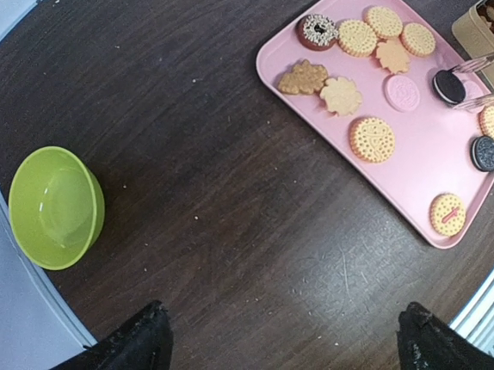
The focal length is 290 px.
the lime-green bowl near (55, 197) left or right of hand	left
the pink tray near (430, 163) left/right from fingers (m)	0.166 to the right
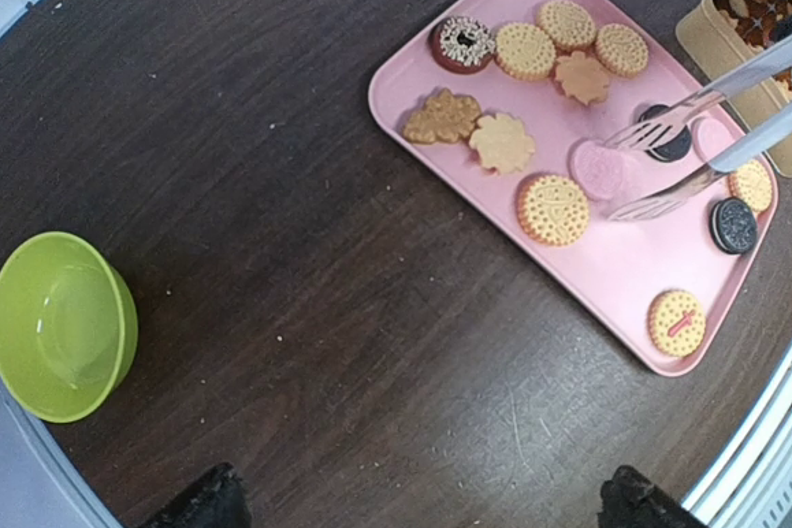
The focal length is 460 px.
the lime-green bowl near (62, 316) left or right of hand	left
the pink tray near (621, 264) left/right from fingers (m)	0.138 to the right
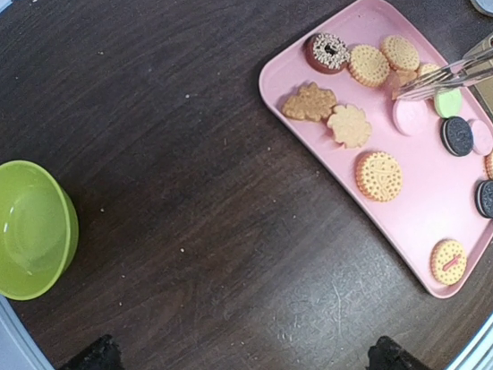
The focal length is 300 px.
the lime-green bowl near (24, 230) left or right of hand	left
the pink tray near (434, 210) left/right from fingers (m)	0.199 to the right
